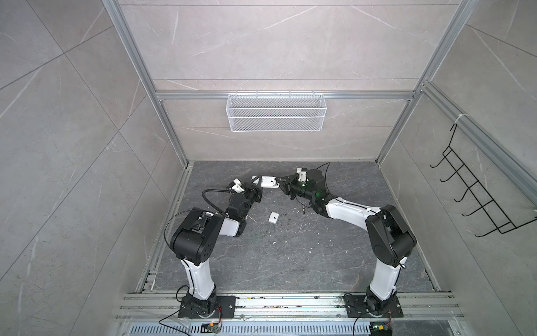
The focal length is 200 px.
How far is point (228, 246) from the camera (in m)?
0.902
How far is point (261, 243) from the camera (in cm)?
91.1
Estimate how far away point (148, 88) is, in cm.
88.9
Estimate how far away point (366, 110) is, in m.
1.012
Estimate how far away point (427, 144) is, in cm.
90.4
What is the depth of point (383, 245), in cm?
50.0
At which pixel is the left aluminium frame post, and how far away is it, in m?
(139, 60), 0.809 m
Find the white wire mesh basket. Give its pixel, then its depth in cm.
(246, 116), 101.4 cm
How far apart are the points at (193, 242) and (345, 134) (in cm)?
94.0
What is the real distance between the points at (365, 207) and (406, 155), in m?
0.648
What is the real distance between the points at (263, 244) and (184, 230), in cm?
44.8
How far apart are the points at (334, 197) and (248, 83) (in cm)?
61.7
